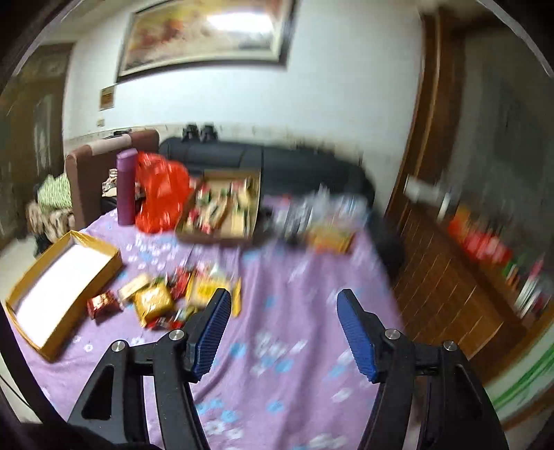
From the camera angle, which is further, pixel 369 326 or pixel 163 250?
pixel 163 250

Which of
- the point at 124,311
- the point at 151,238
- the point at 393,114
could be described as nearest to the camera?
the point at 124,311

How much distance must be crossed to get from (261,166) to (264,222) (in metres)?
1.03

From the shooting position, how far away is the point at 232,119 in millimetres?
1602

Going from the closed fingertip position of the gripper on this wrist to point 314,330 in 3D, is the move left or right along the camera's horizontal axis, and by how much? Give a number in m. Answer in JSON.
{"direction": "right", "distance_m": 0.057}

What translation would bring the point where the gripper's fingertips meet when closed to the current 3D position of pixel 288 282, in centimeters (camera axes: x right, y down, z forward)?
(1.3, 6.1, 33.0)

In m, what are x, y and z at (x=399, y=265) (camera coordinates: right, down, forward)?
(0.698, 0.161, 1.129)

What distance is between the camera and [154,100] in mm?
1496

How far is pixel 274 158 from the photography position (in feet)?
5.00

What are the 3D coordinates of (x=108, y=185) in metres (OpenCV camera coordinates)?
(-1.273, -0.391, 1.142)

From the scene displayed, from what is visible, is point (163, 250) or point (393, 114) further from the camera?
point (393, 114)

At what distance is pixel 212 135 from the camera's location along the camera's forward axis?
160.1 cm

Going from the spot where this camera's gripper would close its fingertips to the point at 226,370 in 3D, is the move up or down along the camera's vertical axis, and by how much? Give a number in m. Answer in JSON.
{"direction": "down", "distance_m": 0.162}

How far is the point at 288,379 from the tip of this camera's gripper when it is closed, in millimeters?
226

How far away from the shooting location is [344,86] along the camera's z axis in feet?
4.49

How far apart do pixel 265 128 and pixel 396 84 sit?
4.046 ft

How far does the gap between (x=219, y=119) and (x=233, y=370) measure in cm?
188.5

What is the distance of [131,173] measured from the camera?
1.580ft

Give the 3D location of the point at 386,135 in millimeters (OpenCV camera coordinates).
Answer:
(895, -885, 1526)

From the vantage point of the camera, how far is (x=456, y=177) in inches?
39.94

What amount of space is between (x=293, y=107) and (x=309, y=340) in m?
1.72

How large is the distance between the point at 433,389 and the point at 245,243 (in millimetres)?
487

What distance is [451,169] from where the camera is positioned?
1067mm

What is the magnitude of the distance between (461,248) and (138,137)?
228.4cm

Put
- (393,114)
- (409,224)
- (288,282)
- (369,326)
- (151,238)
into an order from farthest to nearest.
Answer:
(393,114) → (409,224) → (151,238) → (288,282) → (369,326)

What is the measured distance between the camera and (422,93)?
3.482 feet

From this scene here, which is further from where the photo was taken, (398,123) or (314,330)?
(398,123)
